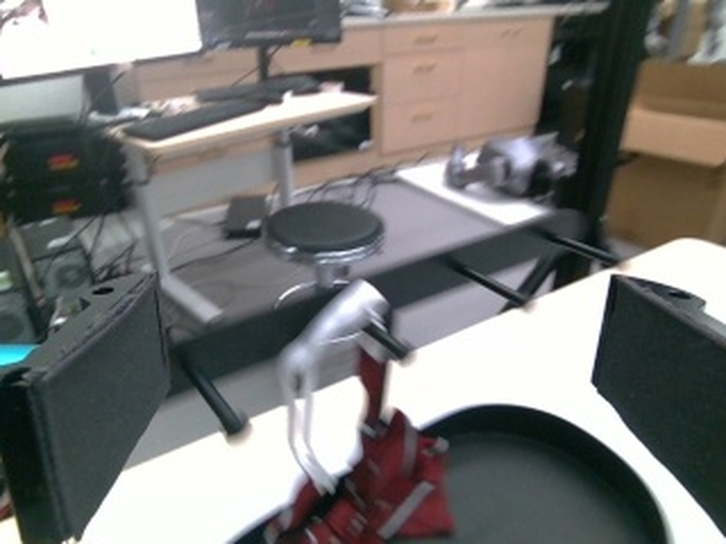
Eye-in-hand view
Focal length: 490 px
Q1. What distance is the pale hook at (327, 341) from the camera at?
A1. around 19.4 centimetres

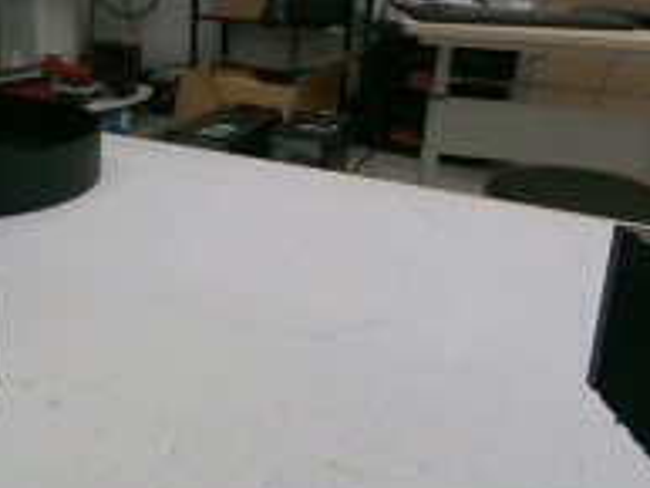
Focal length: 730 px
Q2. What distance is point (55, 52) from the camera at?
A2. around 301.4 centimetres

